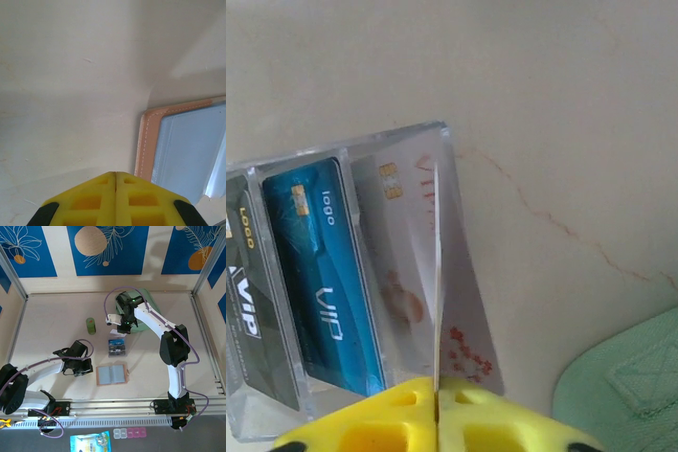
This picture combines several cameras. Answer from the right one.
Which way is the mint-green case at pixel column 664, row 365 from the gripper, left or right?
right
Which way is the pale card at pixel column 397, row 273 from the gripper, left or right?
left
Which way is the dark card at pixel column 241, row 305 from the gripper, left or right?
left
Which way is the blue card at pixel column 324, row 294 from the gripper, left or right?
left
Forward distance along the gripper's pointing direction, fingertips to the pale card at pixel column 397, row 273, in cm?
6.0 cm
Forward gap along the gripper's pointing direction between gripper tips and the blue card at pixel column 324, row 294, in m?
0.061 m
